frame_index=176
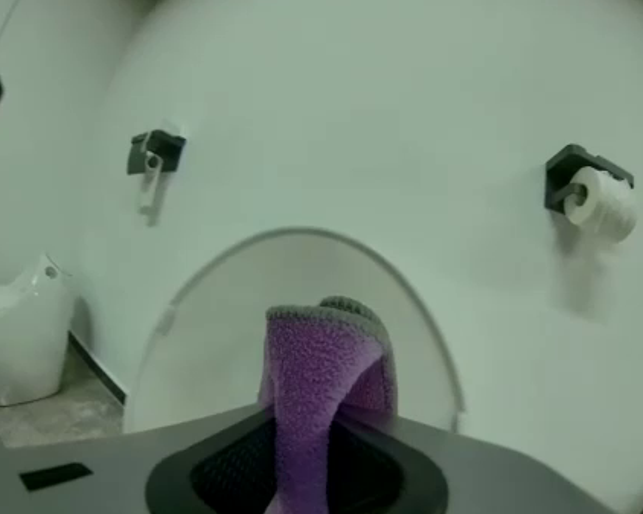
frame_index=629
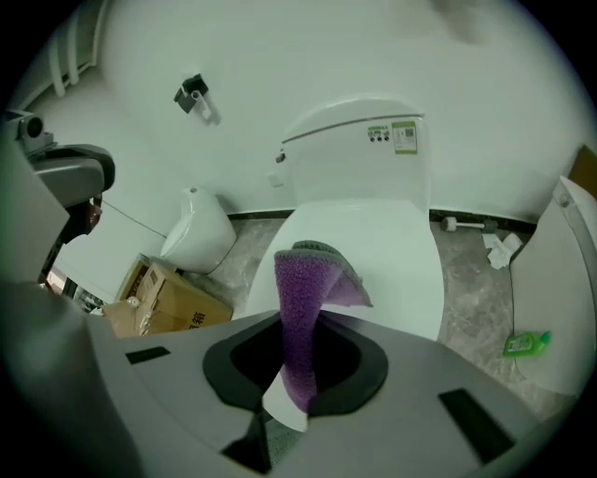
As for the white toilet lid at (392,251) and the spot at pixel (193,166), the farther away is the spot at pixel (193,166).
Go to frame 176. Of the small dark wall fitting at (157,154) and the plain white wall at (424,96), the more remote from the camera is the small dark wall fitting.
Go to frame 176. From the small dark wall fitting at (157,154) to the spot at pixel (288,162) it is 43.3cm.
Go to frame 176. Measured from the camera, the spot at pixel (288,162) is 51.8cm away.
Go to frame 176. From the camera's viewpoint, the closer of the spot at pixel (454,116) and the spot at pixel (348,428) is the spot at pixel (348,428).
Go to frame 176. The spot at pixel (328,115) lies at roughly 50.0cm from the camera.
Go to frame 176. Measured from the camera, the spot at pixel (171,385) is 20.9cm away.
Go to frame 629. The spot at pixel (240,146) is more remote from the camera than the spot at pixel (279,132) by 13.0cm.
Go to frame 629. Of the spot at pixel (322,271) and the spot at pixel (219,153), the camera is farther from the spot at pixel (219,153).
